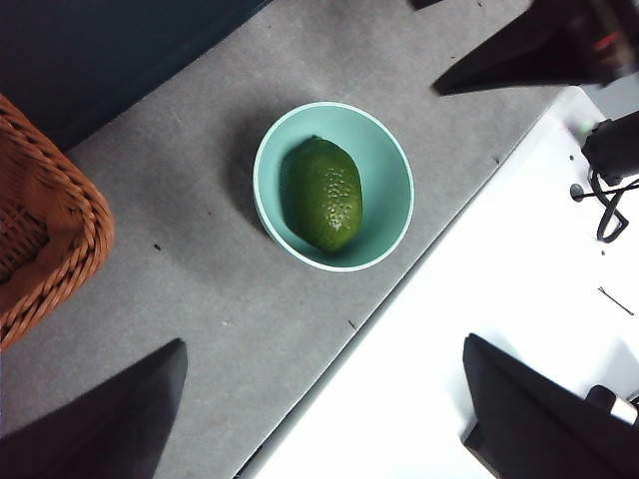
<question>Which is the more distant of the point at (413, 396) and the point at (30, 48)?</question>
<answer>The point at (413, 396).</answer>
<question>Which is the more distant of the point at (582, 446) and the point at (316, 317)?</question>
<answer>The point at (316, 317).</answer>
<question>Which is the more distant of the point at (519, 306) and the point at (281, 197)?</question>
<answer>The point at (519, 306).</answer>
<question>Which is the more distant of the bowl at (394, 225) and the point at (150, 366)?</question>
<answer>The bowl at (394, 225).</answer>
